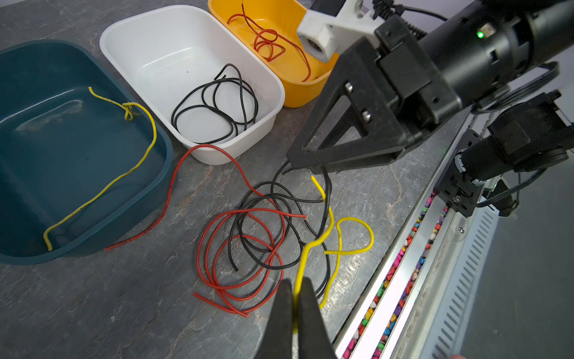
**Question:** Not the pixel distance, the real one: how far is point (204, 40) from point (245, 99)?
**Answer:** 12.6 cm

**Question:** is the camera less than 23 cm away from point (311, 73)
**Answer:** Nope

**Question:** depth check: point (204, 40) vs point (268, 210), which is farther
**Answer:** Point (204, 40)

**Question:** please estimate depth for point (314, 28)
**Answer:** 17.0 cm

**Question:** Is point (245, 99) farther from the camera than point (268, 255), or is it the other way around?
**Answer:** Point (245, 99)

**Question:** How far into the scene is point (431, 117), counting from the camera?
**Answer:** 11.0 cm

